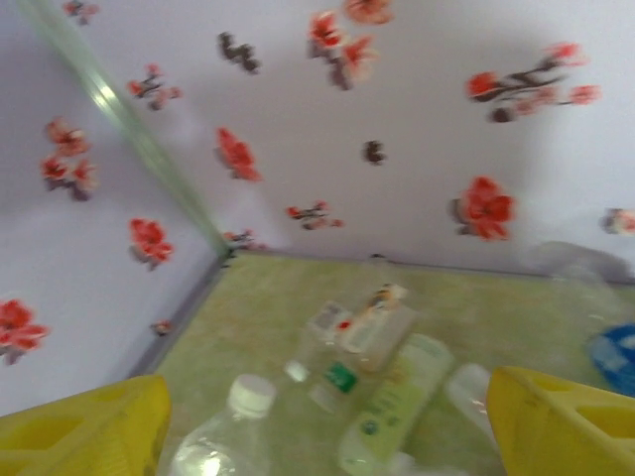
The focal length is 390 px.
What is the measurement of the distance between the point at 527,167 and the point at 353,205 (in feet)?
0.890

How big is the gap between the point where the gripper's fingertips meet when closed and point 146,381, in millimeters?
41

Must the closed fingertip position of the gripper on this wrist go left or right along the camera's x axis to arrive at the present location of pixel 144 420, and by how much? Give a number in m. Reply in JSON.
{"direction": "left", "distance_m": 0.040}

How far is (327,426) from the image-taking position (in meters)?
0.524

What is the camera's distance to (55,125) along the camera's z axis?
0.648 m

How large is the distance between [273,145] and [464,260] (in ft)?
1.193

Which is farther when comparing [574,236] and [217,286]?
[217,286]

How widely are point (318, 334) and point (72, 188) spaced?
0.504 metres

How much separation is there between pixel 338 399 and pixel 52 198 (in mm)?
576

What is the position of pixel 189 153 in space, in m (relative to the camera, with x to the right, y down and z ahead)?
(-0.254, -0.166, 0.747)

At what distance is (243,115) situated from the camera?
61.2cm

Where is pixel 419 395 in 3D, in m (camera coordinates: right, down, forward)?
(0.117, 0.186, 0.456)

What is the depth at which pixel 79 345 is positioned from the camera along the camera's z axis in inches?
27.61

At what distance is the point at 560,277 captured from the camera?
19.00 inches

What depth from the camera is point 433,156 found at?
1.685 feet

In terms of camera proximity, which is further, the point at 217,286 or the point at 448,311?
the point at 217,286

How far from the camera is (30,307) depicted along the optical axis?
0.636 metres

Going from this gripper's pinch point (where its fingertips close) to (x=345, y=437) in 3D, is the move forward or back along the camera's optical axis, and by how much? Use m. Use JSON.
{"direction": "forward", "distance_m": 0.357}

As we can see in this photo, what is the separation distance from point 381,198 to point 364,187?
3.2 centimetres

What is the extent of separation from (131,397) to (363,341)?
469 mm

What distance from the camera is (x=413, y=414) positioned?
0.450 m

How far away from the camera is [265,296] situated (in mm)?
759

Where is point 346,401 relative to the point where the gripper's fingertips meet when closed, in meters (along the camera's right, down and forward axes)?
(0.035, 0.191, 0.446)

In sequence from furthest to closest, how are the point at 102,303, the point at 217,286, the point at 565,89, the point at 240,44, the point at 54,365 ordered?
the point at 217,286 > the point at 102,303 > the point at 54,365 > the point at 240,44 > the point at 565,89

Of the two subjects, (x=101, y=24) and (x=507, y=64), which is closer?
(x=507, y=64)

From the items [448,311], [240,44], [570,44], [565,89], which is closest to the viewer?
[570,44]

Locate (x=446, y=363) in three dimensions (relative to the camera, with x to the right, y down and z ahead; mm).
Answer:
(156, 154, 475)
